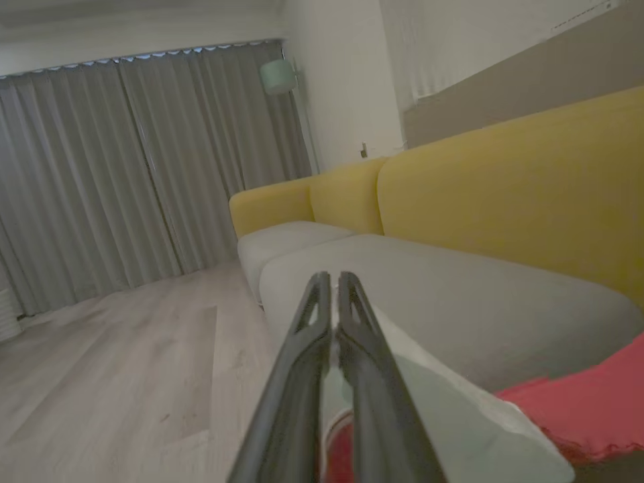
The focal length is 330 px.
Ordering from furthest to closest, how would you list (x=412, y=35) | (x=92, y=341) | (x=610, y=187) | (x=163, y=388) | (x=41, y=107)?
(x=41, y=107) > (x=92, y=341) > (x=412, y=35) > (x=163, y=388) > (x=610, y=187)

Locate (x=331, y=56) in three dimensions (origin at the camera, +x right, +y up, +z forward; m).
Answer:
(0.069, 1.286, 2.303)

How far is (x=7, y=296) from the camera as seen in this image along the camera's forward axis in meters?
2.335

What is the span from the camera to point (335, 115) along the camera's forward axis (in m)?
2.519

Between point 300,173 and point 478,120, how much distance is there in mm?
2438

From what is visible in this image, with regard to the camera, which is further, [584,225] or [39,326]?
[39,326]

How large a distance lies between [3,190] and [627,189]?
401.8cm

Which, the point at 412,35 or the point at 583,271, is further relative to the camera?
the point at 412,35

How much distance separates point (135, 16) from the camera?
2.872m

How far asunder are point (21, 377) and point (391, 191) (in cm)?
201.9

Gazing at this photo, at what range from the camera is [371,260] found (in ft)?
3.112

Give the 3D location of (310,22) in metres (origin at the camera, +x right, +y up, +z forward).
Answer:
(-0.087, 1.650, 2.502)

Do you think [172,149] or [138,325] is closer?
[138,325]

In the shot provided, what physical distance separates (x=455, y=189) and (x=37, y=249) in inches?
140.08

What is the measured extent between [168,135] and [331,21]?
1.836 m

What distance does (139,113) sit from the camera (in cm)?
303.9

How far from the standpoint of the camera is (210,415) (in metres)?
0.988

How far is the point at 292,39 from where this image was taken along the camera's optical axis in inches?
118.62

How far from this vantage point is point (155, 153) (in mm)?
3112

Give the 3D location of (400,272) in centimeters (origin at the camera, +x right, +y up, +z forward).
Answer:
(18.9, -7.6, 78.5)

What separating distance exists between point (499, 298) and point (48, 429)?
148.5cm

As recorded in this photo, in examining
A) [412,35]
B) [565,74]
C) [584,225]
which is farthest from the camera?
[412,35]

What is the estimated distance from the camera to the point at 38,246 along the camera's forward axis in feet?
9.622
